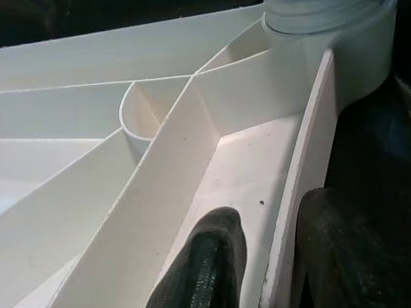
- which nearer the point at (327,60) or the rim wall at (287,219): The rim wall at (287,219).
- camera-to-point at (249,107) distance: 184 mm.
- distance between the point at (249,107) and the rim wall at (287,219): 109 mm.
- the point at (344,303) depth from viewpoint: 60 mm.
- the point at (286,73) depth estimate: 163 mm.
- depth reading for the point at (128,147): 189 mm.
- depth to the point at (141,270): 132 mm.
